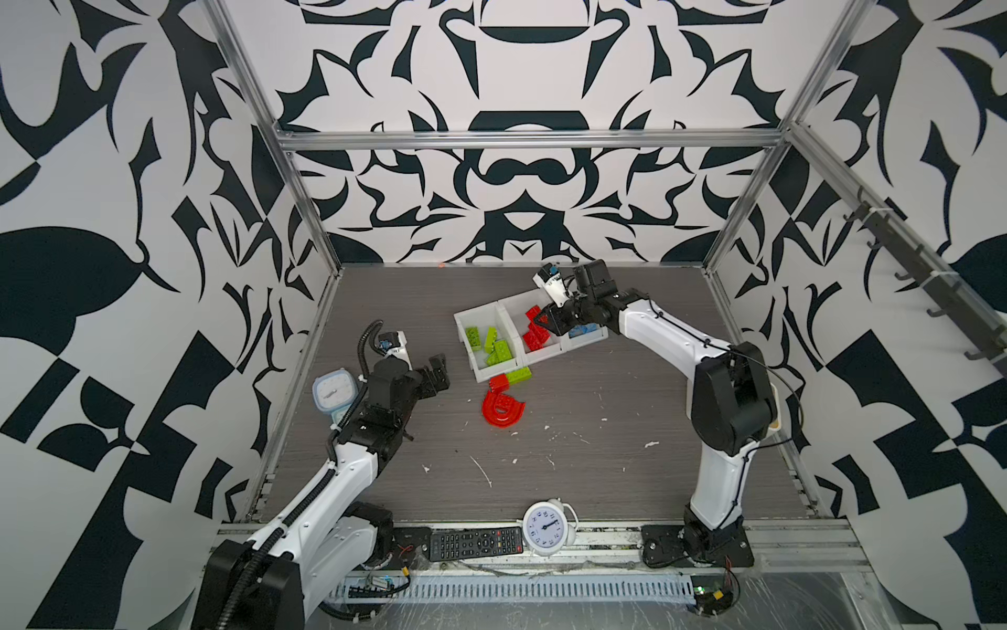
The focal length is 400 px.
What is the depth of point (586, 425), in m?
0.914
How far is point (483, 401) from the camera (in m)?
0.943
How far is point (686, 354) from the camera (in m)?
0.565
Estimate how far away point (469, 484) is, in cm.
83.3
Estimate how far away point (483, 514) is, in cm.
80.2
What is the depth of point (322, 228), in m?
1.167
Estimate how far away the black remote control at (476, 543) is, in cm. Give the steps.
Real size ≈ 18.1 cm
Endpoints: (427, 545), (524, 541)
Size in pixels = √((524 - 427)² + (545 - 541)²) = 97 px
Depth = focal length × real size / size in pixels = 400 × 18.1 / 97 = 74.6 cm
